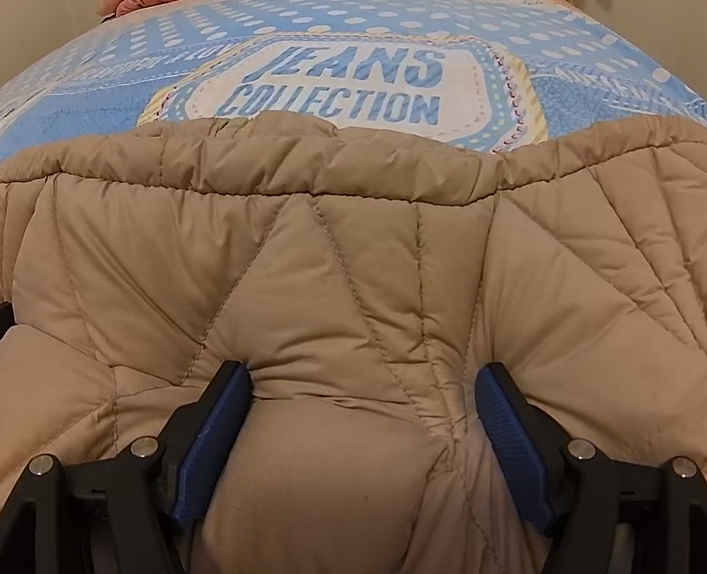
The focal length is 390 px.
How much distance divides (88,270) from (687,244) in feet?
0.70

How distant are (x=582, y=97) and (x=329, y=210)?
30.3 cm

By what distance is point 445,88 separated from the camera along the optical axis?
283mm

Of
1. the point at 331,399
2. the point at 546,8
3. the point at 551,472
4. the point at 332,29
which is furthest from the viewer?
the point at 546,8

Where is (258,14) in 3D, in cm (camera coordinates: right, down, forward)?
(-15.7, -43.8, 50.1)

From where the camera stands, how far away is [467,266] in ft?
0.38

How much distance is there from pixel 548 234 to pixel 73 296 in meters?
0.16

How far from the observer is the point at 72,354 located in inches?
3.89

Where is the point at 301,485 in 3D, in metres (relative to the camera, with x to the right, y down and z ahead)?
(-0.012, 0.046, 0.081)

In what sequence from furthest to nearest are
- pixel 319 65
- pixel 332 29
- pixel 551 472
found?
pixel 332 29 → pixel 319 65 → pixel 551 472

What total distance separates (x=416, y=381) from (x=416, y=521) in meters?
0.04

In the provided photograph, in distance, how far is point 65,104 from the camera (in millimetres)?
339

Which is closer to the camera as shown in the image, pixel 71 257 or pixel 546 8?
pixel 71 257

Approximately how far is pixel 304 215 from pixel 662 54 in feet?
6.35

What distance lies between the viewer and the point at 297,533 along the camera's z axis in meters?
0.07

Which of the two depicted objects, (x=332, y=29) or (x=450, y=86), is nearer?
(x=450, y=86)

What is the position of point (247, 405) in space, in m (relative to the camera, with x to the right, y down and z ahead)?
(-0.029, 0.032, 0.100)

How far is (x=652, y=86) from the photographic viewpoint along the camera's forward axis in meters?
0.33

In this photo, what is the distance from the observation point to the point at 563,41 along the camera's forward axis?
414 millimetres

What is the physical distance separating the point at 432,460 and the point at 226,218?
0.09 m

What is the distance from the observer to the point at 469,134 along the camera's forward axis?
0.773 ft

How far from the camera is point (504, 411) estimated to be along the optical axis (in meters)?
0.09

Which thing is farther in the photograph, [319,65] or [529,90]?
[319,65]
